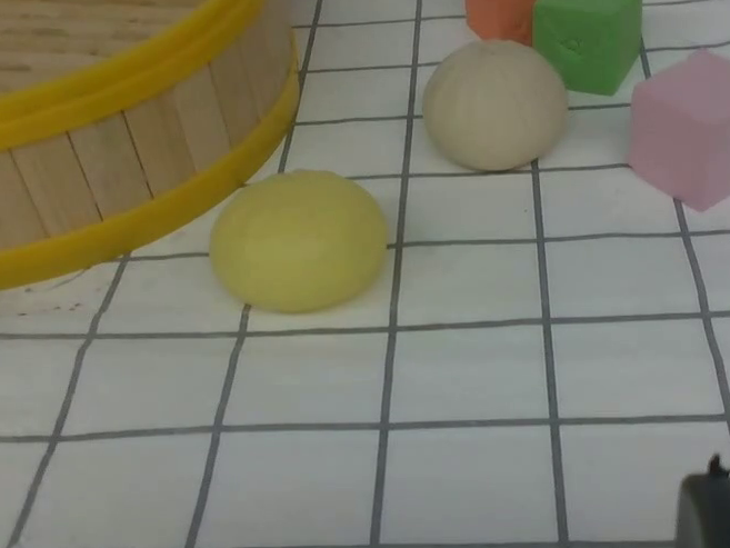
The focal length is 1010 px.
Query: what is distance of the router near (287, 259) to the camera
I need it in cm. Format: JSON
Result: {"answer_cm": null}
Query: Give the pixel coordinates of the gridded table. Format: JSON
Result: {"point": [475, 487]}
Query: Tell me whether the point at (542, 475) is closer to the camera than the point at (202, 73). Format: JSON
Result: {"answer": true}
